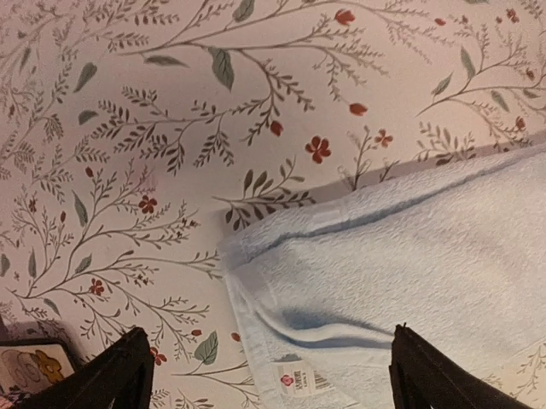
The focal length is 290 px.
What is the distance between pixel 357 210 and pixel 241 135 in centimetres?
9.1

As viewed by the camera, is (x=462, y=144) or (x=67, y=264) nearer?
(x=462, y=144)

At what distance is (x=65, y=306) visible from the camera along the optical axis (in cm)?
21.4

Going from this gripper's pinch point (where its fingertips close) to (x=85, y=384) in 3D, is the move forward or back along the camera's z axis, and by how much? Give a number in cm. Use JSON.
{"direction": "back", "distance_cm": 4.0}

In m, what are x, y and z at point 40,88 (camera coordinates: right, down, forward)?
(-0.229, -0.112, 0.212)

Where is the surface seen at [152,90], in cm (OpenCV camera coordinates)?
(-9.0, -8.4, 19.9)

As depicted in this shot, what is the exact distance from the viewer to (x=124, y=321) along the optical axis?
0.679 ft

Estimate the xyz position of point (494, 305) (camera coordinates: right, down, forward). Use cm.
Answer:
(16.6, 7.8, 16.2)

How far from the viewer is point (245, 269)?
0.579ft

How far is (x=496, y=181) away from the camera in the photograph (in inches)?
6.11

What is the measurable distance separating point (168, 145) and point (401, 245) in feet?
0.559

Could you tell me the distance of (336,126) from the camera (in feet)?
0.610

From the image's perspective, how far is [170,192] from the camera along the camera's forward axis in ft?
0.653

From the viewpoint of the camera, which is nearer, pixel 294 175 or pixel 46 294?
pixel 294 175

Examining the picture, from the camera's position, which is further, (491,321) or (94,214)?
(94,214)

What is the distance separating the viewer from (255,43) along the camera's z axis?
0.622 feet

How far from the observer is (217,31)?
0.192 meters

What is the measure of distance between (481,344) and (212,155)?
0.812 feet

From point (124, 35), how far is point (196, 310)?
9.20 inches

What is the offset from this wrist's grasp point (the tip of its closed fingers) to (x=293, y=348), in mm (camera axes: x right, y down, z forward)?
(15, 48, 83)

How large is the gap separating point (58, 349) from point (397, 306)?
29.3cm

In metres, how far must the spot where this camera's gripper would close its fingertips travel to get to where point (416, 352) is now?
0.049

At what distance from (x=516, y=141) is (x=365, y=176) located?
0.137m

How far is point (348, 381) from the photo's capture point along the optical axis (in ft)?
0.565

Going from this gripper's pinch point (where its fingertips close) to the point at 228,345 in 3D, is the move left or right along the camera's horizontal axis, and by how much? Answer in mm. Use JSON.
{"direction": "left", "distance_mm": 32}
